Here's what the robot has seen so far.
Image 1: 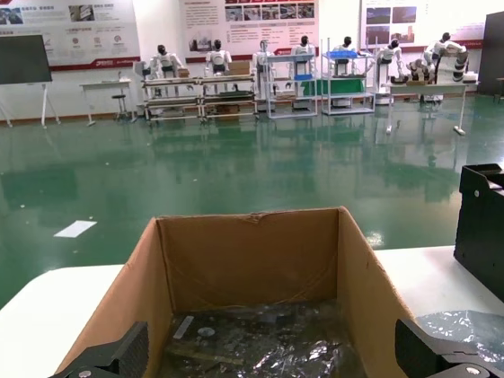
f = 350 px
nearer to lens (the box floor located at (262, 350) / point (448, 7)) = box floor located at (262, 350)
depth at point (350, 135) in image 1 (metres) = 4.96
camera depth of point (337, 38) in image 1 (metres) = 6.84
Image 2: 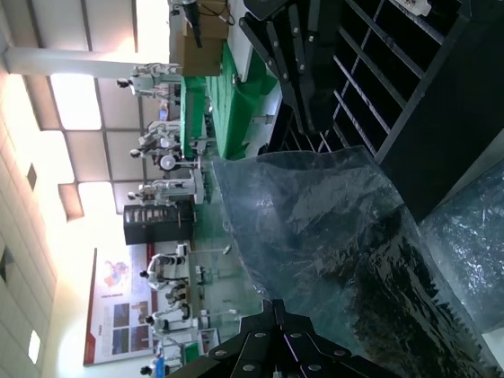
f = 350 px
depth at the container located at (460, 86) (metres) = 0.34
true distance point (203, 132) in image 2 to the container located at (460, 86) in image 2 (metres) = 4.96
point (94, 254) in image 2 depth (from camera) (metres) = 8.35
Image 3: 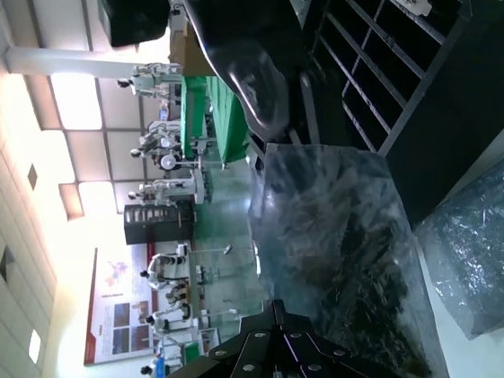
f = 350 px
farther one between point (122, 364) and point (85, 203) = point (85, 203)
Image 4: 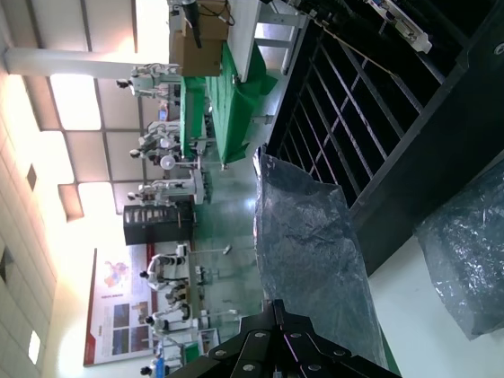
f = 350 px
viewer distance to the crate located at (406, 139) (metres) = 0.37
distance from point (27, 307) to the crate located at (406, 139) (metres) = 7.54
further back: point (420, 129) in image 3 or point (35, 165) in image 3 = point (35, 165) in image 3
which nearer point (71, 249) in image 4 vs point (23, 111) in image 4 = point (23, 111) in image 4
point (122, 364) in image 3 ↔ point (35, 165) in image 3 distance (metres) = 4.26
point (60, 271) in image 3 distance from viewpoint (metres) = 7.89
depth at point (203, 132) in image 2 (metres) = 5.15
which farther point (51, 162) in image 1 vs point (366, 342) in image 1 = point (51, 162) in image 1
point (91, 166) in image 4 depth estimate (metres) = 7.88
